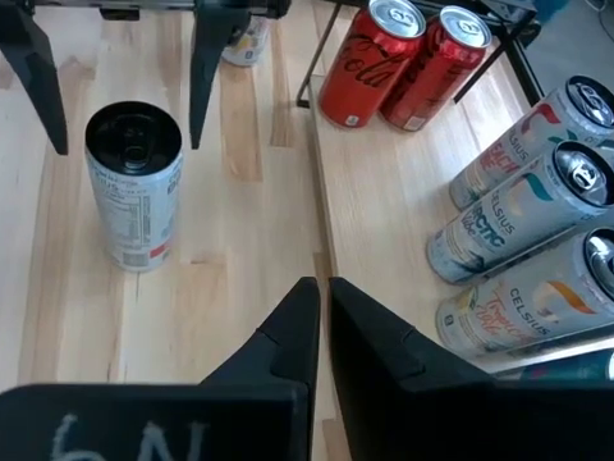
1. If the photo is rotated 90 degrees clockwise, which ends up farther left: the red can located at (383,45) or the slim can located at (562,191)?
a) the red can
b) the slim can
b) the slim can
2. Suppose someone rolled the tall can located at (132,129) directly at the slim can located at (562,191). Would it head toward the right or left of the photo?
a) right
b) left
a) right
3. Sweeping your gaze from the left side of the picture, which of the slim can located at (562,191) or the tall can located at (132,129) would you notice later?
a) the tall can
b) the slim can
b) the slim can
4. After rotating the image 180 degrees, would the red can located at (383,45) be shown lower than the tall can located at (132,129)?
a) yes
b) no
a) yes
